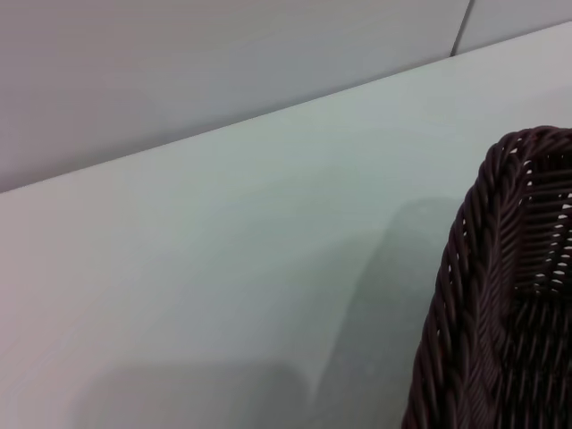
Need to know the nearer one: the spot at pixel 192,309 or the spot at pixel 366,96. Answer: the spot at pixel 192,309
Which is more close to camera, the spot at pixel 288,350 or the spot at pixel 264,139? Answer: the spot at pixel 288,350
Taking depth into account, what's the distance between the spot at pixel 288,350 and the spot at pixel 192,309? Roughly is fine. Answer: 62mm
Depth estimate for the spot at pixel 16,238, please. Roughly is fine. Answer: 353mm
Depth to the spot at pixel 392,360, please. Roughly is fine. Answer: 312mm
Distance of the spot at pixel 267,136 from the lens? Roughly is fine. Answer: 416mm
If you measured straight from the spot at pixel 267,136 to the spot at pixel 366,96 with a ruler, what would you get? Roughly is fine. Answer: 97mm
